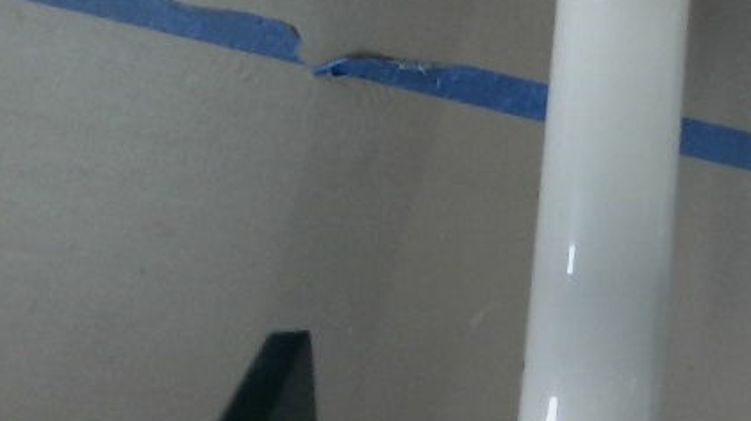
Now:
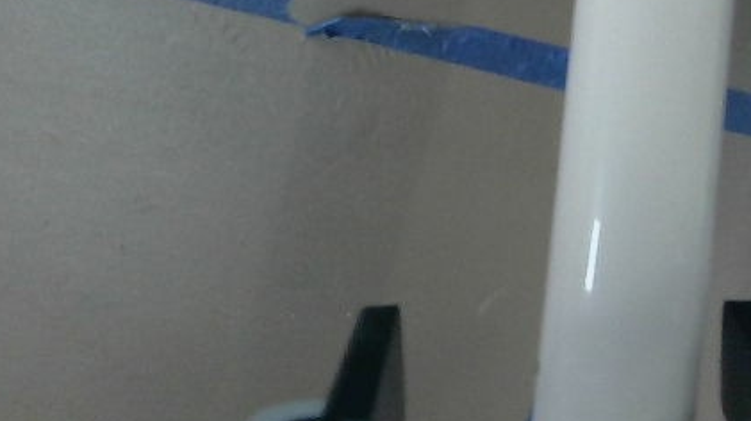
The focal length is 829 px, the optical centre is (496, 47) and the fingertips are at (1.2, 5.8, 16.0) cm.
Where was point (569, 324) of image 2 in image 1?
[551, 326]
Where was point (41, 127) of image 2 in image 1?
[70, 159]
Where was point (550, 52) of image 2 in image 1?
[533, 88]
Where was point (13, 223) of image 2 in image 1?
[40, 248]
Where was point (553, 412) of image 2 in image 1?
[537, 403]
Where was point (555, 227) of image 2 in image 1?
[537, 243]
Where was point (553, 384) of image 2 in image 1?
[537, 379]
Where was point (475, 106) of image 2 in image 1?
[466, 137]
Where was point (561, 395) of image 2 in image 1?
[544, 387]
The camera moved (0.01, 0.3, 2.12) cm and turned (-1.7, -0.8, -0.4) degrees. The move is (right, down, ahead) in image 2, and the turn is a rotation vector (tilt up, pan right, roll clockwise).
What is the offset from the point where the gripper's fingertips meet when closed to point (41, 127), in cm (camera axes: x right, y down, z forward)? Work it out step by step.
In image 1: (70, 159)
Lens distortion: small
With the camera's turn undone = (70, 159) rotated by (1.7, 0.8, 0.4) degrees = (85, 130)
Parallax in x = 85 - 41 = 44 px
Pixels from centre = 85 - 496 = -411 px
Depth = (focal length * move right - pixels from centre * move ahead) / parallax = (829 * 0.01 - (-411) * 2.12) / 44 = (8.29 - (-871.32)) / 44 = 879.61 / 44 = 20.0 cm
Right of the camera = (x - centre x) * depth / focal length = (41 - 496) * 20.0 / 829 = -11.0 cm
Down from the camera = (y - centre y) * depth / focal length = (127 - 47) * 20.0 / 829 = 1.9 cm
Offset = (right, down, depth) - fingertips = (-11.0, 1.9, 20.0) - (1.2, 5.8, 16.0) = (-12.2, -3.9, 4.0) cm
Would closing now pinch that exact spot? no
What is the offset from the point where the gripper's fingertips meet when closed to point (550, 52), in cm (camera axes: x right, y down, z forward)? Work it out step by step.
In image 1: (533, 88)
Lens distortion: small, but the parallax is too slight for a reliable depth
Depth ~ 18.4 cm
Right of the camera = (x - centre x) * depth / focal length = (550 - 496) * 18.4 / 829 = 1.2 cm
Down from the camera = (y - centre y) * depth / focal length = (52 - 47) * 18.4 / 829 = 0.1 cm
Offset = (right, down, depth) - fingertips = (1.2, 0.1, 18.4) - (1.2, 5.8, 16.0) = (0.0, -5.7, 2.4) cm
Would closing now pinch that exact spot? no
